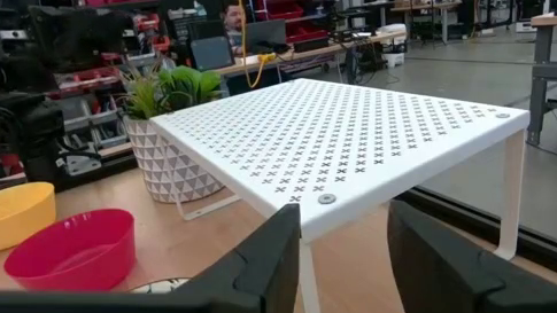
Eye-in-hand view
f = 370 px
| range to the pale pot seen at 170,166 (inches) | 20 |
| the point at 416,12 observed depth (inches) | 205 |
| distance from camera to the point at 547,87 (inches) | 88 |
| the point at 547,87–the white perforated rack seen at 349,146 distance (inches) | 103 |
